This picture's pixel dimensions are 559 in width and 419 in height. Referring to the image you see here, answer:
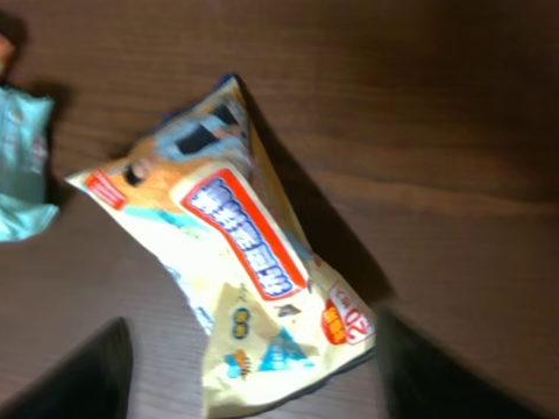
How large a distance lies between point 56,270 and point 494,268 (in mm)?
321

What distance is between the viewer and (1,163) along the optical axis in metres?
0.244

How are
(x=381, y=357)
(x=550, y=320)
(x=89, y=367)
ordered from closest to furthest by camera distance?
1. (x=89, y=367)
2. (x=381, y=357)
3. (x=550, y=320)

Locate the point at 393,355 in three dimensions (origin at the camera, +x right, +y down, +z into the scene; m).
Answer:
(0.025, 0.032, 0.086)

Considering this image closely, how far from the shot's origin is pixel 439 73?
27.3cm

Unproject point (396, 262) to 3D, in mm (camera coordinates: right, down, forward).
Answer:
(81, 37, 274)

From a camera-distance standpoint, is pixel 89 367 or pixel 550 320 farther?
pixel 550 320

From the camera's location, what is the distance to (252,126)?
263 mm

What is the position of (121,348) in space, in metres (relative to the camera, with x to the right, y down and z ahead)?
(-0.037, 0.033, 0.086)

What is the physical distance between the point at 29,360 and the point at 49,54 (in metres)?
0.243

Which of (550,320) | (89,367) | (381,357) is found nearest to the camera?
(89,367)

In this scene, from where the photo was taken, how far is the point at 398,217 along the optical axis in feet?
0.897

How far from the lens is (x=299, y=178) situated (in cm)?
27.5

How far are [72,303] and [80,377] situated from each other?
0.828 feet

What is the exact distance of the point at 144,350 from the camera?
10.97 inches

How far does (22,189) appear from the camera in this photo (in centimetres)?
25.2

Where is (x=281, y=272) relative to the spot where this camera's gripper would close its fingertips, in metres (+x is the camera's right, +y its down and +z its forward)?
(0.010, -0.005, 0.083)

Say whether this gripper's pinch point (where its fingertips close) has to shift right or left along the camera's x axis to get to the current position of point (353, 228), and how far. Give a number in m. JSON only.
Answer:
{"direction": "right", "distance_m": 0.061}

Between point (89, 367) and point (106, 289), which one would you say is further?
point (106, 289)

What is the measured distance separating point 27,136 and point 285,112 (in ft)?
0.612

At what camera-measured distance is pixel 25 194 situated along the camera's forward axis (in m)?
0.252

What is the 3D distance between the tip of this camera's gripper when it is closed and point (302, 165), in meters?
0.194

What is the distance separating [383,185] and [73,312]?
0.252 metres

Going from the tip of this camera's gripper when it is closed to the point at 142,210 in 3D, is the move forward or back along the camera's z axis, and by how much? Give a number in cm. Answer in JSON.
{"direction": "forward", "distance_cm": 10.7}

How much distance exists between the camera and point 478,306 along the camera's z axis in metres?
0.272

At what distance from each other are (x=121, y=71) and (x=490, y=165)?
275 millimetres
